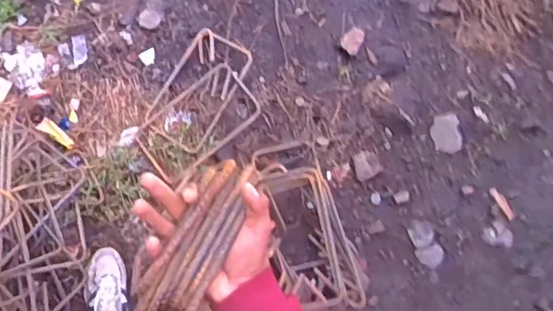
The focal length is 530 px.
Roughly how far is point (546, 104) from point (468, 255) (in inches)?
18.36

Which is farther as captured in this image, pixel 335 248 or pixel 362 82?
pixel 362 82

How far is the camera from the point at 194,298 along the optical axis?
525mm

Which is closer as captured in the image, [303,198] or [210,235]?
[210,235]

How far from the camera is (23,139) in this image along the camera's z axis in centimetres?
129.7

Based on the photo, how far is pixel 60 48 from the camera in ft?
4.605

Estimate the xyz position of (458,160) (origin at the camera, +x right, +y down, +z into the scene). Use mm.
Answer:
(480, 8, 1533)

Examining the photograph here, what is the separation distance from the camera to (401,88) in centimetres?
151.9

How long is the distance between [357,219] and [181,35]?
2.287ft

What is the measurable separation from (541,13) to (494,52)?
0.204 metres

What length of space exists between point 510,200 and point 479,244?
0.471 ft

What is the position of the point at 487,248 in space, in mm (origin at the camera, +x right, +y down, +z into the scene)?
(532, 235, 1499)

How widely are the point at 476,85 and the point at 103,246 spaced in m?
1.103

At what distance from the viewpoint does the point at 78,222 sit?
1.323 metres

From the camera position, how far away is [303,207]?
143.6 cm

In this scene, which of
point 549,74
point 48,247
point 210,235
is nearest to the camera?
point 210,235

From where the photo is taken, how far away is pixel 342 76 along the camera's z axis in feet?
4.939

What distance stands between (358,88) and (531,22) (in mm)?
558

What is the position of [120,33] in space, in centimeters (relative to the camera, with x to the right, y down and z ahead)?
(-44.1, -34.3, 142.0)

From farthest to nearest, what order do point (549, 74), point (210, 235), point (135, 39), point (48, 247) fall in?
point (549, 74) > point (135, 39) > point (48, 247) > point (210, 235)

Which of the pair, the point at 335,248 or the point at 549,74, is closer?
the point at 335,248

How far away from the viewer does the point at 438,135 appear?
1.532 metres

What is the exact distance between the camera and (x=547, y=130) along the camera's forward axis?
1.554 meters
